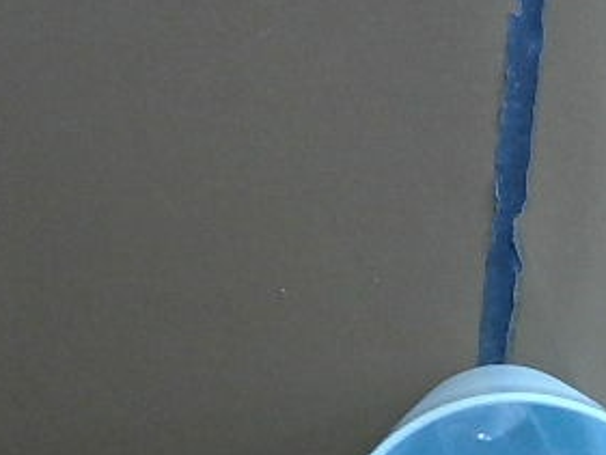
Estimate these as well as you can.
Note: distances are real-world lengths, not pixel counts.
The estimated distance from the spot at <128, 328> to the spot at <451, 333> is 90 mm.
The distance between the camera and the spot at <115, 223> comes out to 283 mm.
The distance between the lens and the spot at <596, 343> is 262 mm.
